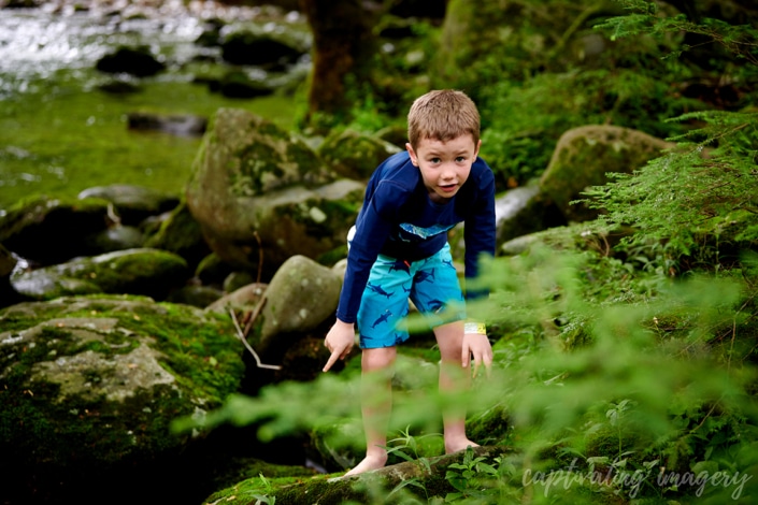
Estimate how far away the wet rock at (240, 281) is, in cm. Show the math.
Opposite edges: (222, 289), (252, 275)
Physical size ~ 28.5 cm
Apparent size = sqrt((252 - 222)**2 + (289 - 275)**2) = 33 px
Focal length ~ 680 px
Depth = focal length * physical size / apparent size = 680 * 28.5 / 33 = 587.3 cm
